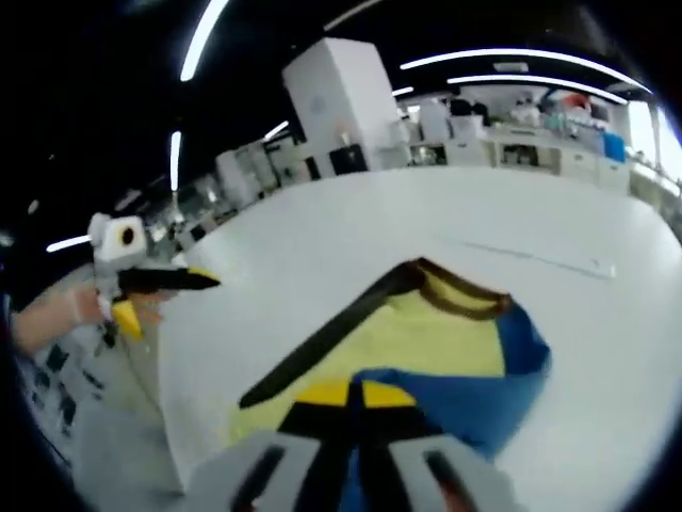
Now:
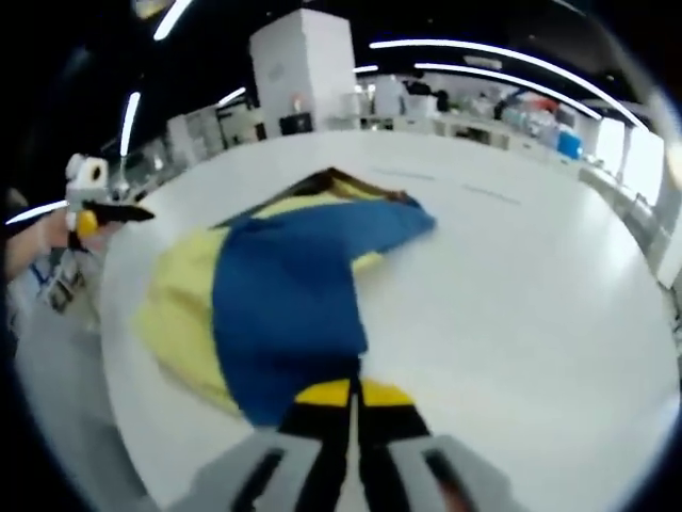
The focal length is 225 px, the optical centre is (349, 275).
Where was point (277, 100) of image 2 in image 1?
[323, 134]
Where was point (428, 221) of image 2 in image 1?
[544, 351]
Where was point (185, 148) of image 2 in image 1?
[238, 184]
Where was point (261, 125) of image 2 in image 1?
[311, 159]
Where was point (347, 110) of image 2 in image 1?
[396, 138]
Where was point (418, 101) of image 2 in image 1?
[465, 123]
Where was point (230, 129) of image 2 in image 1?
[280, 162]
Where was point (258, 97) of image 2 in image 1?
[303, 131]
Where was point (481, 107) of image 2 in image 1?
[520, 116]
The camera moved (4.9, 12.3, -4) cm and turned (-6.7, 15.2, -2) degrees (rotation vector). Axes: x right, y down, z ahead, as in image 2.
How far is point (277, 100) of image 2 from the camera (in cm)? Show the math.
Same point in image 1: (323, 134)
Lens distortion: too large to triangulate
Depth ≈ 209.3 cm
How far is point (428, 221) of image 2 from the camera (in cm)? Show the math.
Same point in image 1: (544, 351)
Lens distortion: too large to triangulate
Depth ≈ 23.7 cm
